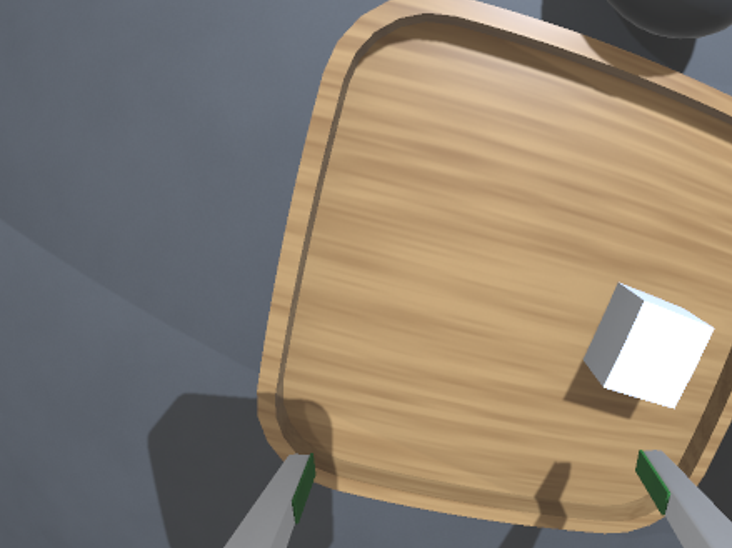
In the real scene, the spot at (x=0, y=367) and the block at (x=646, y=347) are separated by 0.207 metres, point to point.
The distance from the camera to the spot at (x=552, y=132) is 0.115 metres.
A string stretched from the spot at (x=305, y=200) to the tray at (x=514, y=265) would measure 0.053 metres.
